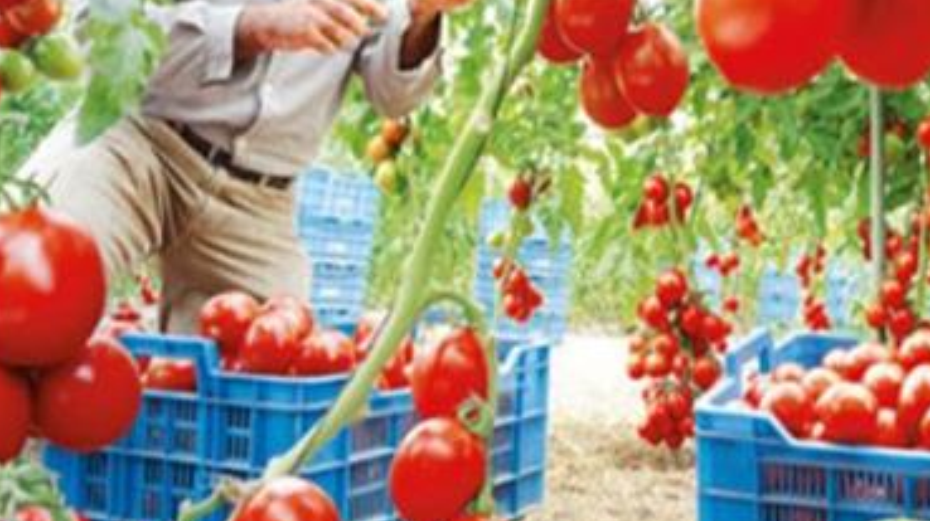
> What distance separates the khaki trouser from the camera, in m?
2.17
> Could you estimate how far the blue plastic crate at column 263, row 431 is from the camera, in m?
1.96
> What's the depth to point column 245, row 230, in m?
2.31
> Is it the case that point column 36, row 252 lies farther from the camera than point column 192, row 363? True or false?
False.
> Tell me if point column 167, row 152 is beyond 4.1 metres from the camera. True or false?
False.
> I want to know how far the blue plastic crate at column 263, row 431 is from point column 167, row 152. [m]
0.40
